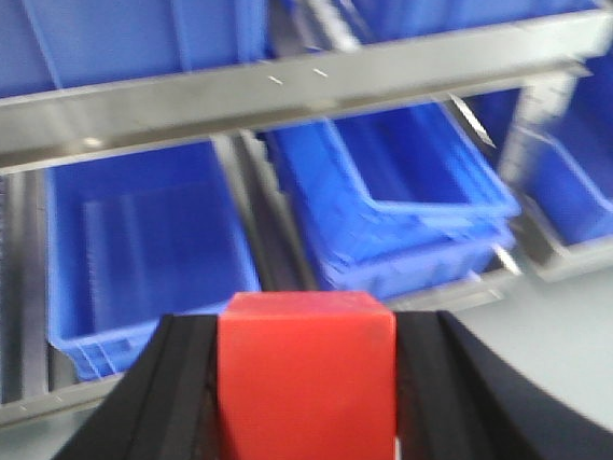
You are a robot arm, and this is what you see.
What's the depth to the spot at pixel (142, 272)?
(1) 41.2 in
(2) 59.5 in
1
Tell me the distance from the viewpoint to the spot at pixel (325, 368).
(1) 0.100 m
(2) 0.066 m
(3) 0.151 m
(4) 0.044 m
1
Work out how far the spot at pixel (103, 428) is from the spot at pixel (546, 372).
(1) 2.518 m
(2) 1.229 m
2
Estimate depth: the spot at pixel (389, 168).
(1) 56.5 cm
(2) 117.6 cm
2
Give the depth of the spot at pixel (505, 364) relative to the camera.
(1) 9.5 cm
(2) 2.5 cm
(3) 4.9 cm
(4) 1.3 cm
1
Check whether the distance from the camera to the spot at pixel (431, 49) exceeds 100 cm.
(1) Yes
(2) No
2
